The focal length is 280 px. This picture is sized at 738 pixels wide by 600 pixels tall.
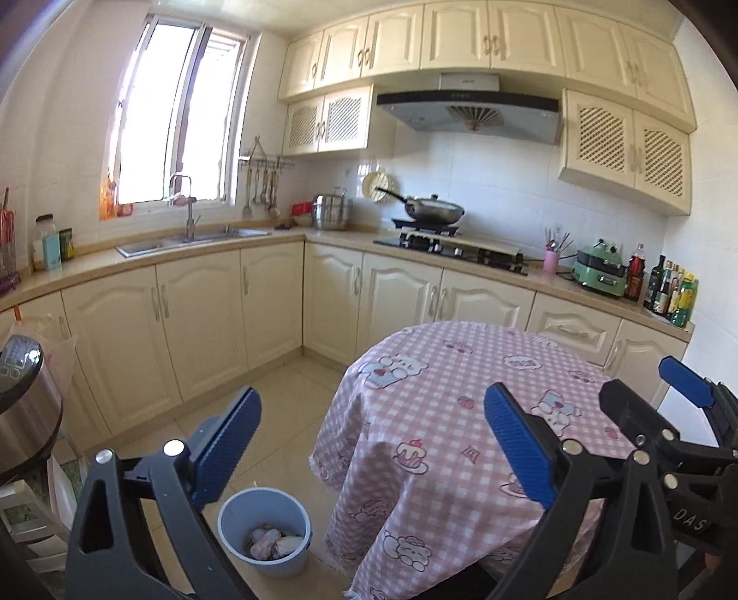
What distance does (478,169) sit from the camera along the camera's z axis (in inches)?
57.77

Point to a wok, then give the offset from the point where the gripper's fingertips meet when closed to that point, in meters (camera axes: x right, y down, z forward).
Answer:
[434, 213], offset (0.316, -0.515, 1.226)

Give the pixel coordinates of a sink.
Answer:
(185, 243)

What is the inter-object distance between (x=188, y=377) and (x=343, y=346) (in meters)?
0.866

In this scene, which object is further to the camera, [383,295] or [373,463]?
[383,295]

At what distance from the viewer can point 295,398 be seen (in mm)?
1415

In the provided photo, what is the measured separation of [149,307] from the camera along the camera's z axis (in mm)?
869

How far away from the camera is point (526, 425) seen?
8.3cm

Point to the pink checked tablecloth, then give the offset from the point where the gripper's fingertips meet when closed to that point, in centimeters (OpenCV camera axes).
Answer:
(461,416), offset (13.2, 12.3, 25.0)

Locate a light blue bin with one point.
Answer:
[277, 566]

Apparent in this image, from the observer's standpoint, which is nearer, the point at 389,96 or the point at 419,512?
the point at 419,512

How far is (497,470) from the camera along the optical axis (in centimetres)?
28.0

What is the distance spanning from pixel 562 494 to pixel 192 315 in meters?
1.310

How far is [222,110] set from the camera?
1.415 metres

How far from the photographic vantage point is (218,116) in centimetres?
141.8

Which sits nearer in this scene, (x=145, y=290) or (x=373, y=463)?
(x=373, y=463)

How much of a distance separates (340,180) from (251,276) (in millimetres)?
1103

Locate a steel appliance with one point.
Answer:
(23,406)

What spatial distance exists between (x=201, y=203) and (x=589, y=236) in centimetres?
232.1

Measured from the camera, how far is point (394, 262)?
1.295 m

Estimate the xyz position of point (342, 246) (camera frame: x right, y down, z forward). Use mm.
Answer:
(-147, -316, 1425)

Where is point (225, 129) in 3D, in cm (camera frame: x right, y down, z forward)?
(-101.5, -124.6, 149.4)
